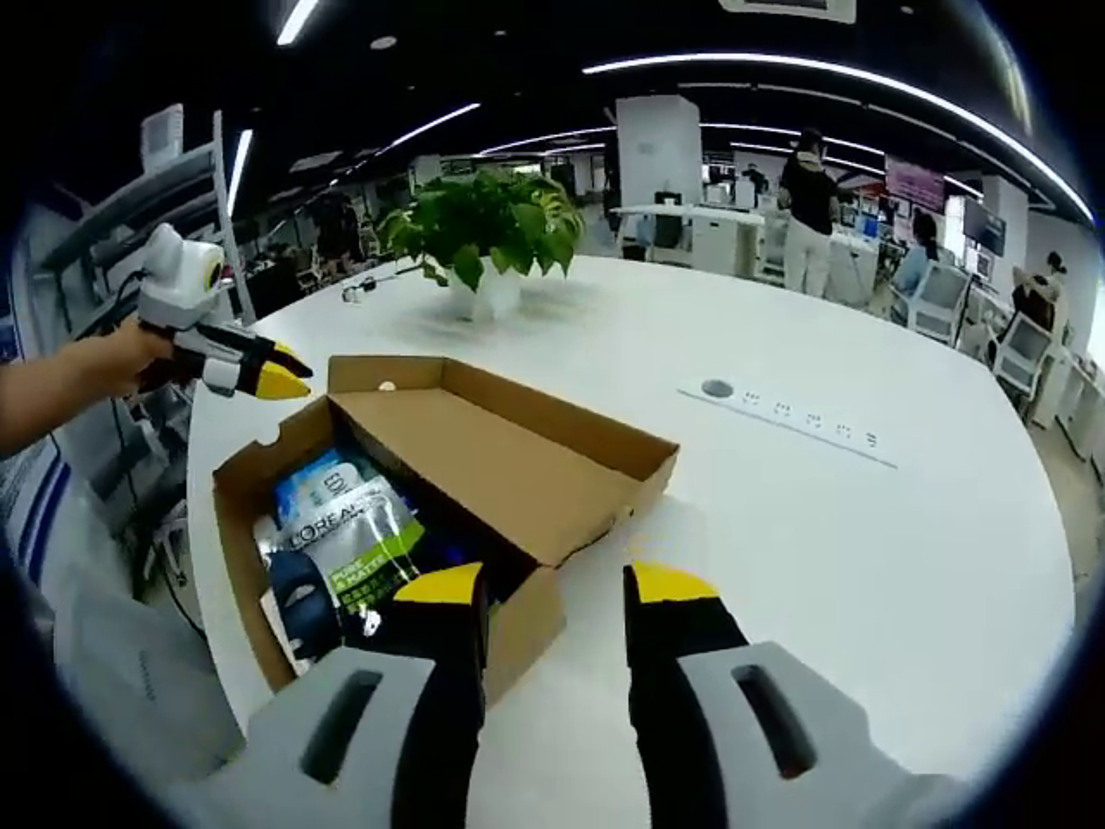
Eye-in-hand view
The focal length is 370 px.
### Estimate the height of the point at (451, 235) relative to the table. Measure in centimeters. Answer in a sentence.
The point at (451, 235) is 18.0 cm above the table.

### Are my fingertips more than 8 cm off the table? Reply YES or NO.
YES

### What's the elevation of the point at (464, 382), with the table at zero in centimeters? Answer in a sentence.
Measured up from the table, the point at (464, 382) is at 3.9 cm.

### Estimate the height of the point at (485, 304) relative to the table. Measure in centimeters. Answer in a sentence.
The point at (485, 304) is 3.3 cm above the table.

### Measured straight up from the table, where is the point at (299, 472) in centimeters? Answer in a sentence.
Relative to the table, the height of the point at (299, 472) is 3.8 cm.

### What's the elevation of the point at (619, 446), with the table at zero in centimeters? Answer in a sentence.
Relative to the table, the height of the point at (619, 446) is 3.6 cm.

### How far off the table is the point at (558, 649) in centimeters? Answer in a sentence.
Relative to the table, the height of the point at (558, 649) is 0.0 cm.

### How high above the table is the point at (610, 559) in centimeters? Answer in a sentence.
The point at (610, 559) is 0.0 cm above the table.

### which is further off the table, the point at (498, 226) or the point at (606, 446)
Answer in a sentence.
The one that's higher is the point at (498, 226).

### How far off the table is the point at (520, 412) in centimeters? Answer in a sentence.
Relative to the table, the height of the point at (520, 412) is 3.2 cm.

